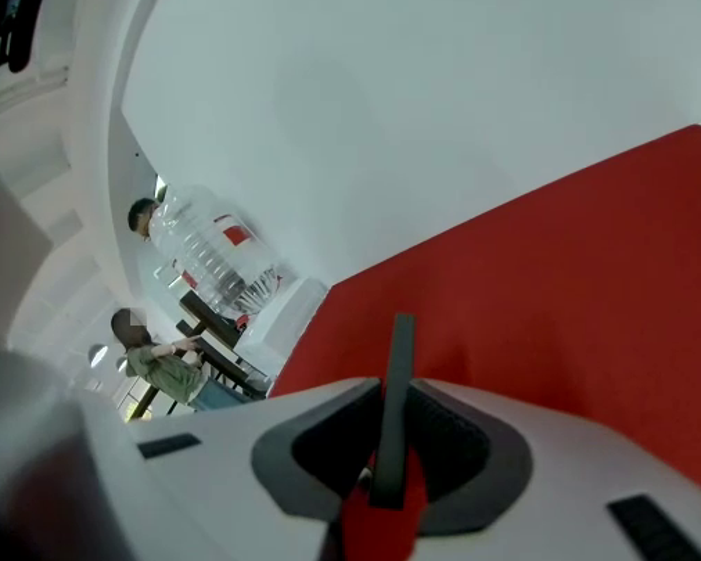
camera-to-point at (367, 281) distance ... 22.5 in
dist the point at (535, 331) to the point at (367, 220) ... 18.2 in
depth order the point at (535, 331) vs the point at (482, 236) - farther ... The point at (482, 236)
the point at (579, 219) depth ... 7.7 in
